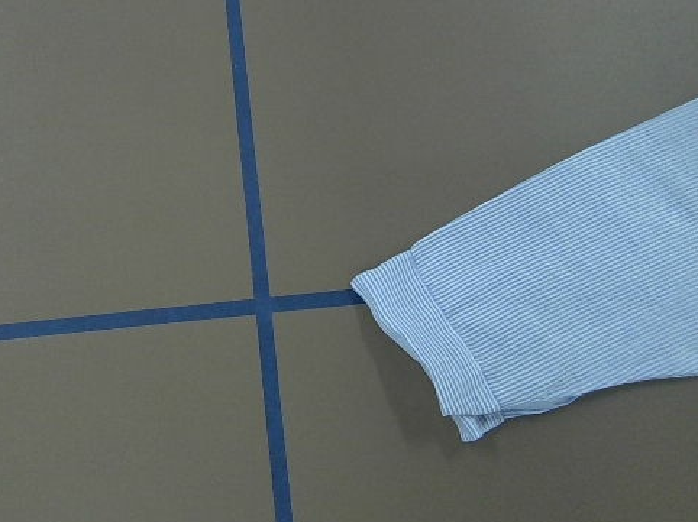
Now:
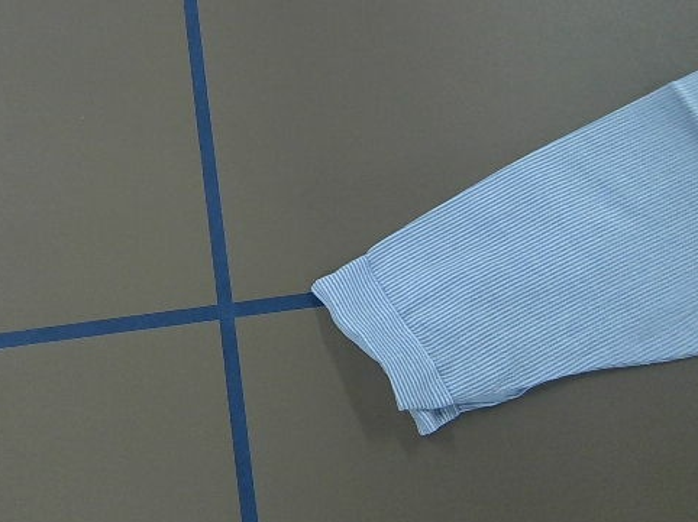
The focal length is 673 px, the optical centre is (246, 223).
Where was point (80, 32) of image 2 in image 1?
[114, 8]
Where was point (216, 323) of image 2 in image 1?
[252, 317]
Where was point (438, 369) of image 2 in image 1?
[484, 373]
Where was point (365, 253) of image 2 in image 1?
[409, 249]
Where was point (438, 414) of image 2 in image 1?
[482, 420]
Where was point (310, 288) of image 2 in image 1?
[350, 284]
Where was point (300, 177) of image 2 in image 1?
[343, 167]
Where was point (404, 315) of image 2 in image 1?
[449, 316]
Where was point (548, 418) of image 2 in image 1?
[598, 428]
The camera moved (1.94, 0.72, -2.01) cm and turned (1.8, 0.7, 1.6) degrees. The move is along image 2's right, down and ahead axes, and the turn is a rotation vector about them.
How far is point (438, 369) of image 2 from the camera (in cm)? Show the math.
Same point in image 1: (484, 373)
Lens distortion: small
With the camera's turn undone = (484, 373) rotated by (-1.8, -0.7, -1.6) degrees = (481, 388)
Disparity in x = 481 - 438 = 43 px
Pixels from centre = 481 - 246 = 235 px
Depth = (focal length × move right - pixels from centre × move ahead) / disparity = (673 × 1.94 - 235 × (-2.01)) / 43 = (1305.62 - (-472.35)) / 43 = 1777.97 / 43 = 41.3 cm
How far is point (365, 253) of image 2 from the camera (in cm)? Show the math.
Same point in image 1: (409, 249)
Lens distortion: small
With the camera's turn undone = (409, 249) rotated by (-1.8, -0.7, -1.6) degrees = (402, 266)
Disparity in x = 402 - 365 = 37 px
Pixels from centre = 402 - 246 = 156 px
Depth = (focal length × move right - pixels from centre × move ahead) / disparity = (673 × 1.94 - 156 × (-2.01)) / 37 = (1305.62 - (-313.56)) / 37 = 1619.18 / 37 = 43.8 cm
